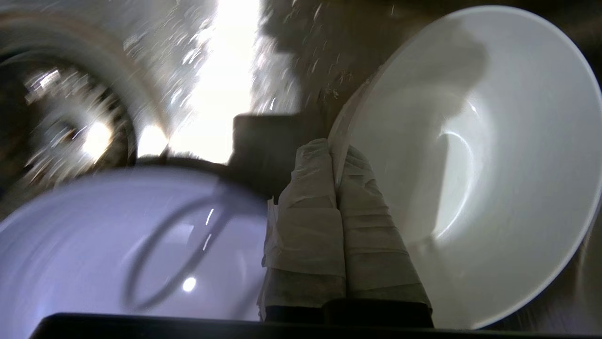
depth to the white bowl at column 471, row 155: 180 mm.
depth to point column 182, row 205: 153 mm.
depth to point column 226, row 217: 158 mm.
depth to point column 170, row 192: 149 mm.
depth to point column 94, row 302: 160 mm.
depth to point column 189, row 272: 164 mm.
